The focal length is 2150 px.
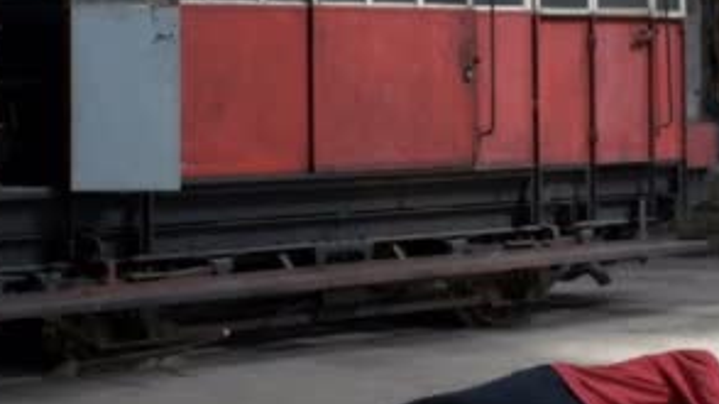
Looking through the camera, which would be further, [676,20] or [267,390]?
[676,20]

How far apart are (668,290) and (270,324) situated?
16.4 feet

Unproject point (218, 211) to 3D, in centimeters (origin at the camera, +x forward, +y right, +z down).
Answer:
(1339, -87, 6)

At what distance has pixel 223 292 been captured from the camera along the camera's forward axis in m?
12.8

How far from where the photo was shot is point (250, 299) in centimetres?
1408

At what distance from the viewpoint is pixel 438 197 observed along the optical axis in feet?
48.2

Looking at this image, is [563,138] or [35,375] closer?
[35,375]

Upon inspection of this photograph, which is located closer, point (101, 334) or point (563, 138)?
point (101, 334)

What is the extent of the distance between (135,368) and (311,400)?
1.66m

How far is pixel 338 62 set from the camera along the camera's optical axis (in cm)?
1379

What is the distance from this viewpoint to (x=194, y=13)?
1299cm

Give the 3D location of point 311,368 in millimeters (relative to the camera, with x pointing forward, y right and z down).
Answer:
(12909, -285, 997)

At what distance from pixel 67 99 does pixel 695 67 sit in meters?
9.35

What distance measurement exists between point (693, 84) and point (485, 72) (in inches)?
243

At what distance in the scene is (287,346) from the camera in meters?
14.0

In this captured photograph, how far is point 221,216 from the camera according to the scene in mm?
13415

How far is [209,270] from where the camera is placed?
525 inches

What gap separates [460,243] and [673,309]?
205cm

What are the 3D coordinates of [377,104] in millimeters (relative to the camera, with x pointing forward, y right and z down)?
(14058, 120, -640)

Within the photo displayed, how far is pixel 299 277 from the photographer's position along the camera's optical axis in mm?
13310

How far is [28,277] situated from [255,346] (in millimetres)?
2015
